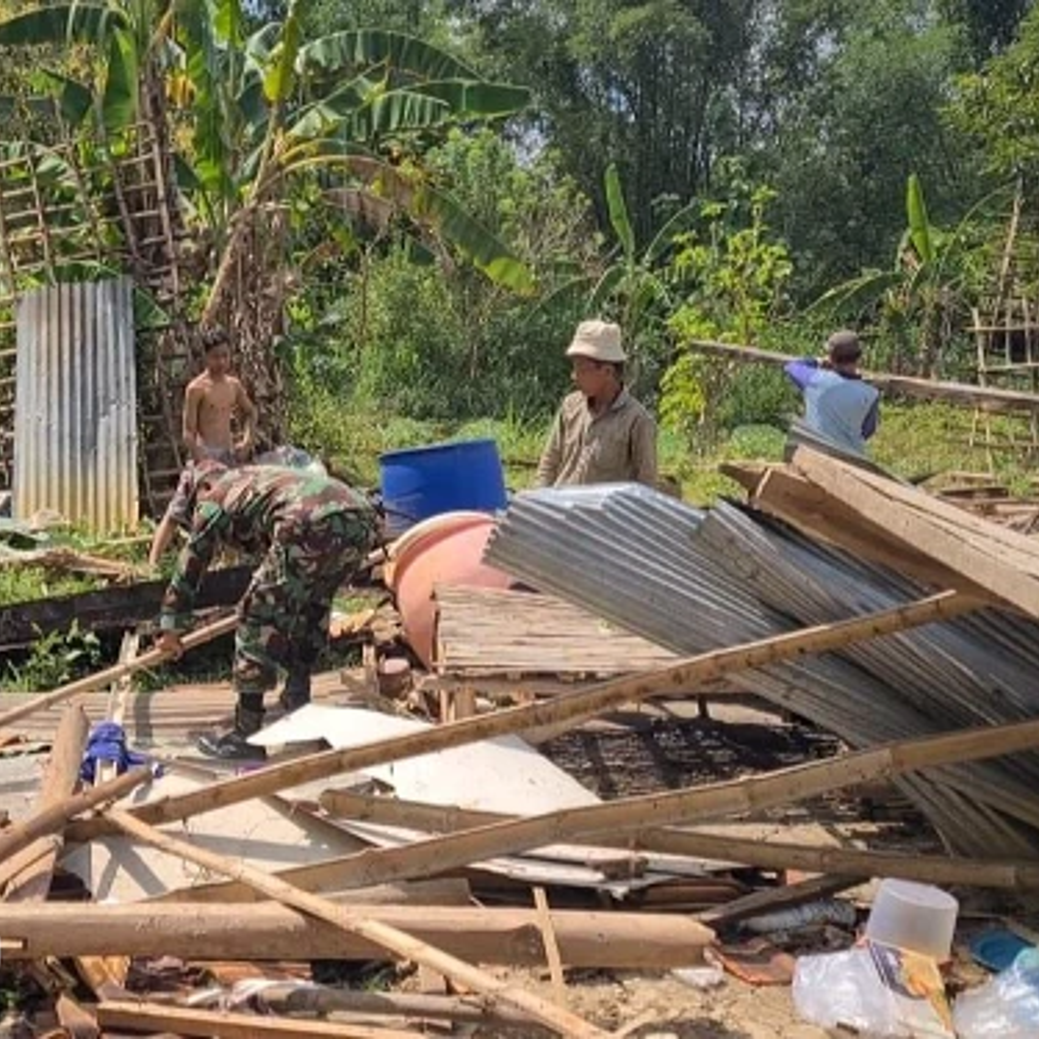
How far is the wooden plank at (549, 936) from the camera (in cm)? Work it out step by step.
Endpoints: (536, 885), (562, 1000)
True span ≈ 27.4 cm
Span in the image = √((562 − 536)² + (1000 − 885)²) = 118 px
Focal length ≈ 1380 px
Distance from the camera = focal length × true span / span in the image = 1380 × 27.4 / 118 = 320.4 cm
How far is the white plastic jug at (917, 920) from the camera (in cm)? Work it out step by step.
Endpoints: (870, 906), (955, 927)
True span ≈ 22.2 cm
Span in the image = √((955 − 870)² + (927 − 906)²) = 88 px
Distance from the camera = focal length × true span / span in the image = 1380 × 22.2 / 88 = 348.1 cm
